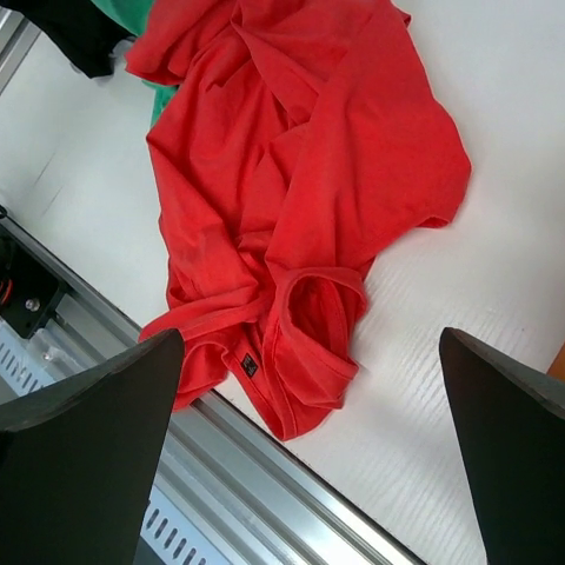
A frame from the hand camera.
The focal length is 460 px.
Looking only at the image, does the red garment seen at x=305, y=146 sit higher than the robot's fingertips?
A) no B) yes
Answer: B
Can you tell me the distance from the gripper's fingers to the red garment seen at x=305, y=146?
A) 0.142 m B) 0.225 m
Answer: B
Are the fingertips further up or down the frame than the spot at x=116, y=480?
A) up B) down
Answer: A
